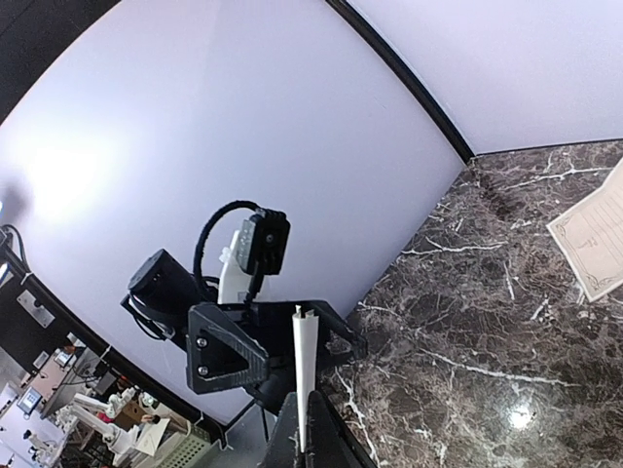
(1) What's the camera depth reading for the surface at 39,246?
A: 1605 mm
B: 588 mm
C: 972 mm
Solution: B
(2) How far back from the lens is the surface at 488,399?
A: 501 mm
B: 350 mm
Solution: B
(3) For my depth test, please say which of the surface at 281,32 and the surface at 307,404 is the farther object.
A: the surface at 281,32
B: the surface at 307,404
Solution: A
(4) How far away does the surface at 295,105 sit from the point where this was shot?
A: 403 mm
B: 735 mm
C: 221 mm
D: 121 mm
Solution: B
